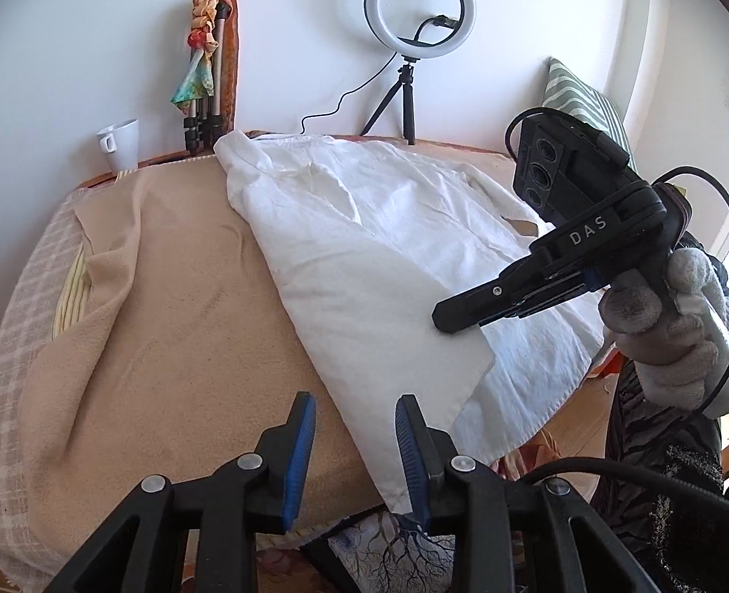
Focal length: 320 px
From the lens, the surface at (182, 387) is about 18.0 centimetres away.
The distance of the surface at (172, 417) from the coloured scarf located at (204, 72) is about 54.8 centimetres.
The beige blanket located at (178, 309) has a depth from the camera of 22.7 centimetres.
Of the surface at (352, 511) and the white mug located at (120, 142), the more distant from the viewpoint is the white mug located at (120, 142).
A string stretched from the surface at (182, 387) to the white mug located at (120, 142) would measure 49.9 centimetres.
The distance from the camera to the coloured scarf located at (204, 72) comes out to 40.9 centimetres.
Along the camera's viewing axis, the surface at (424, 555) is 36.1 centimetres out.
